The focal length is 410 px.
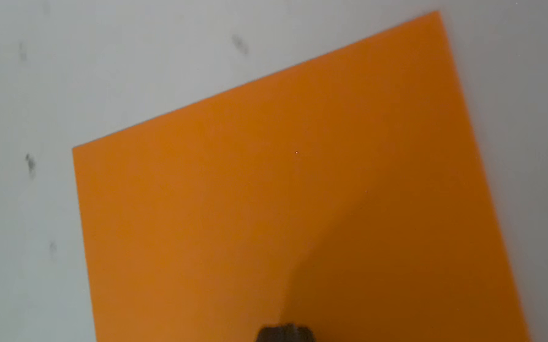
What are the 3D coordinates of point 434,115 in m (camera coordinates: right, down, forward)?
(0.033, -0.011, 0.084)

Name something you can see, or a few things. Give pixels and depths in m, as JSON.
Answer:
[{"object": "blurred orange square paper", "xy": [225, 207], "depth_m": 0.109}]

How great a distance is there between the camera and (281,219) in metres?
0.101

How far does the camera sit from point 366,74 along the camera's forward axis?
89 mm

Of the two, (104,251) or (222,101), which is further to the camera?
(104,251)

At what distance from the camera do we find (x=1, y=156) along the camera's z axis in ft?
0.497

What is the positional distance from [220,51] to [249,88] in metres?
0.013

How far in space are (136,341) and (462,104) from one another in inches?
4.14

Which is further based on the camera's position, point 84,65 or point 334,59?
point 84,65

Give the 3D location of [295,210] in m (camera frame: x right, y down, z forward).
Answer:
(0.005, 0.008, 0.100)

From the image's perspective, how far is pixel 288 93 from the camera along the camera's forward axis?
0.098 metres

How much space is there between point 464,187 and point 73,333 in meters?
0.124

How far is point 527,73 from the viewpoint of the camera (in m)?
0.077

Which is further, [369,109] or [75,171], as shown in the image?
[75,171]

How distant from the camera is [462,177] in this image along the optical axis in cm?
8.3

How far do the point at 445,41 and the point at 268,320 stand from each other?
72mm

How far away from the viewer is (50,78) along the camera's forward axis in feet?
0.451

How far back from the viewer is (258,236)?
0.105 metres
